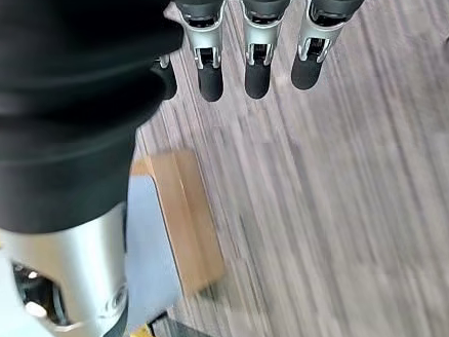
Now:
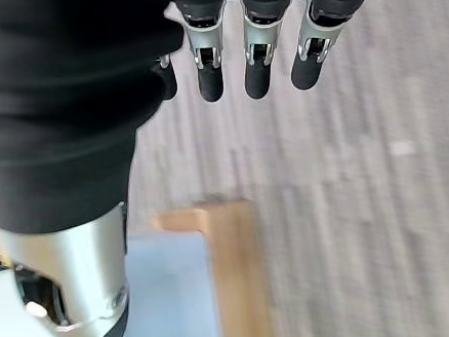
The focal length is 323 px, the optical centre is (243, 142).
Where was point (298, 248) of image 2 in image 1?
[229, 176]
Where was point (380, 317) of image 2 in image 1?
[285, 214]
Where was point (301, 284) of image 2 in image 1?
[234, 205]
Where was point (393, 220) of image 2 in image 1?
[283, 135]
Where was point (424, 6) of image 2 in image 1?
out of view
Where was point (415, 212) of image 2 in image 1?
[295, 125]
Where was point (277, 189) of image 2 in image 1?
[210, 131]
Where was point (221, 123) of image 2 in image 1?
hidden
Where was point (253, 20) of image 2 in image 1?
on the gripper
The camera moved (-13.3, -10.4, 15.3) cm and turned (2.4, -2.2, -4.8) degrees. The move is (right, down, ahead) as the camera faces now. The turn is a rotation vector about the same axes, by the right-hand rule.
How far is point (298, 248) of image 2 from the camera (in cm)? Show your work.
In image 1: (229, 176)
Lens distortion: small
With the camera's turn undone = (229, 176) rotated by (-2.4, 2.2, 4.8) degrees = (238, 189)
Shift in x = 238 - 298 = -60 px
Pixels from centre = 238 - 243 = -5 px
Depth = (focal length * move right - pixels from centre * move ahead) / shift = (323 * (-13.3) - (-5) * 15.3) / (-60) = (-4295.9 - (-76.5)) / (-60) = -4219.4 / (-60) = 70.3 cm
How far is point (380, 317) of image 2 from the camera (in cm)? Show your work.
In image 1: (285, 214)
Lens distortion: small
With the camera's turn undone = (285, 214) rotated by (-2.4, 2.2, 4.8) degrees = (291, 233)
Shift in x = 291 - 380 = -89 px
Pixels from centre = 291 - 243 = 48 px
Depth = (focal length * move right - pixels from centre * move ahead) / shift = (323 * (-13.3) - 48 * 15.3) / (-89) = (-4295.9 - 734.4) / (-89) = -5030.3 / (-89) = 56.5 cm
